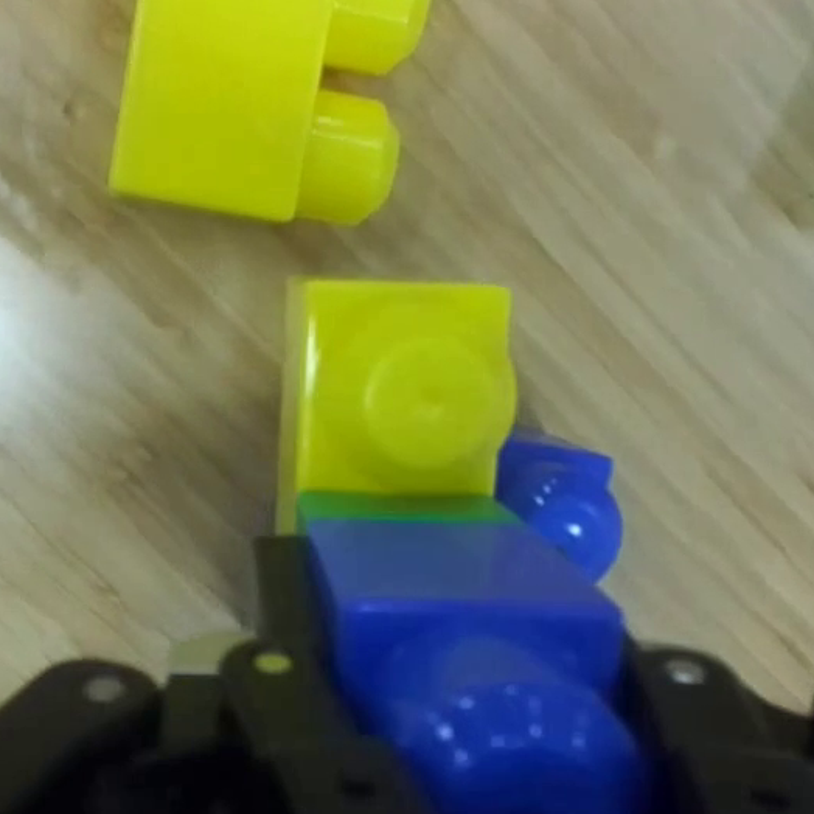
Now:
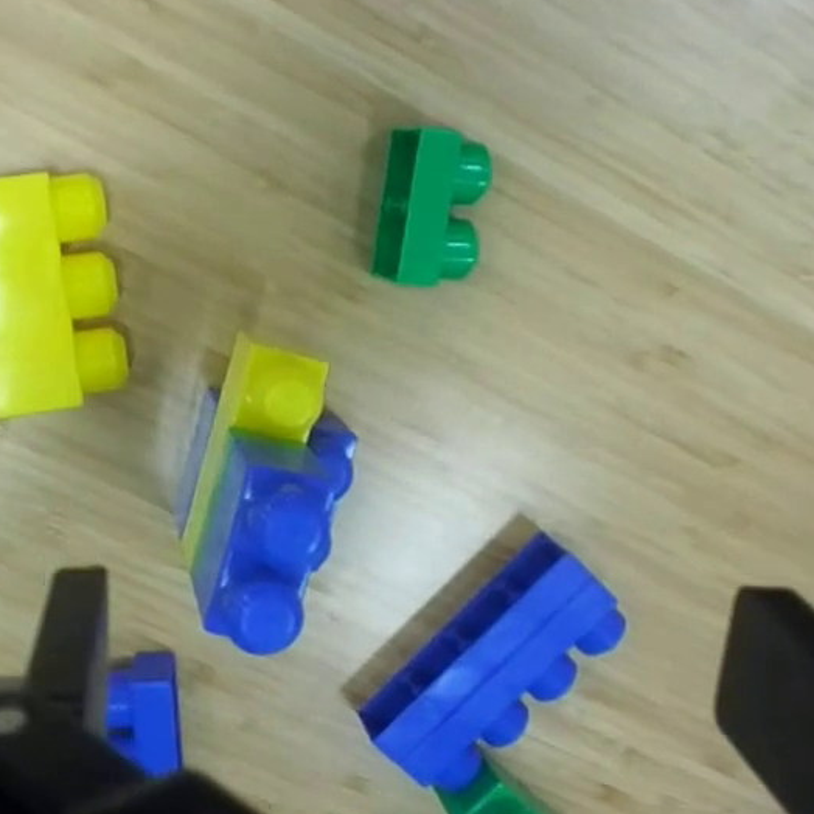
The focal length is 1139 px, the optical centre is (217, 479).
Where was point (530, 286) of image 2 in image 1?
out of view
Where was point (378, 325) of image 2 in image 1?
out of view
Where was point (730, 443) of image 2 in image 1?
out of view
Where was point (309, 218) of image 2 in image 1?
[776, 45]
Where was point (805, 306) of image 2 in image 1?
out of view
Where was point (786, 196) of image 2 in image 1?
out of view
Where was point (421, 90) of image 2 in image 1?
out of view
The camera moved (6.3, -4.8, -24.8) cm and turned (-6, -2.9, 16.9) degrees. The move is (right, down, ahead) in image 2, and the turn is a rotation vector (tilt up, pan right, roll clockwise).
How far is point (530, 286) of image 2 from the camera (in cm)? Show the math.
Match in image 1: out of view, so can't triangulate
Depth ≈ 51.0 cm
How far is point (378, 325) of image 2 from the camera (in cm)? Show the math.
Match in image 1: out of view, so can't triangulate
Depth ≈ 50.7 cm
